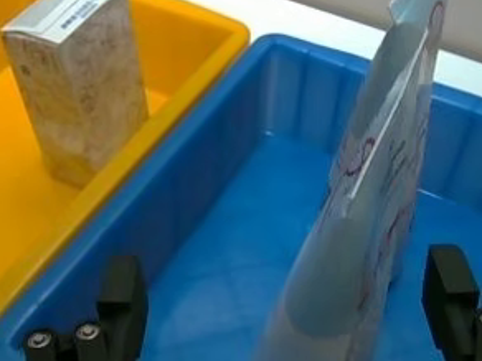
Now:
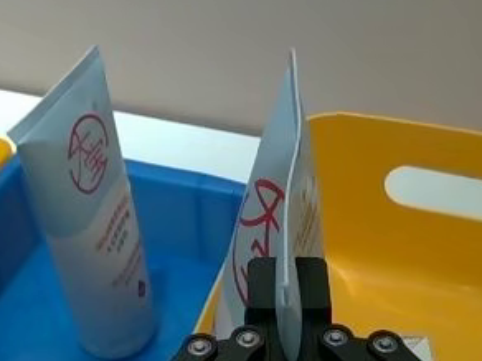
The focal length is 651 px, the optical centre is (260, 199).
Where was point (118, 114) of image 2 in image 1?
[323, 13]
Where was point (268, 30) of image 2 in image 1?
out of view
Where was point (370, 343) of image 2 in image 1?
on the gripper
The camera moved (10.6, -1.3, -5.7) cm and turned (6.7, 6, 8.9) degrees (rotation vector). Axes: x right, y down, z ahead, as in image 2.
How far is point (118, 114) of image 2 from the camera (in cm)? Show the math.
In image 1: (323, 13)
Lens distortion: small
Without the rotation = (323, 13) rotated by (-6.7, -6, -8.9) degrees = (231, 91)
Parallax in x = 231 - 118 = 113 px
Pixels from centre = 231 - 260 = -29 px
Depth = (focal length * move right - pixels from centre * move ahead) / parallax = (651 * 10.6 - (-29) * (-5.7)) / 113 = (6900.6 - 165.3) / 113 = 6735.3 / 113 = 59.6 cm
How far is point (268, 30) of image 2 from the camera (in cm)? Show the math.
In image 1: out of view, so can't triangulate
Estimated depth: about 48.7 cm
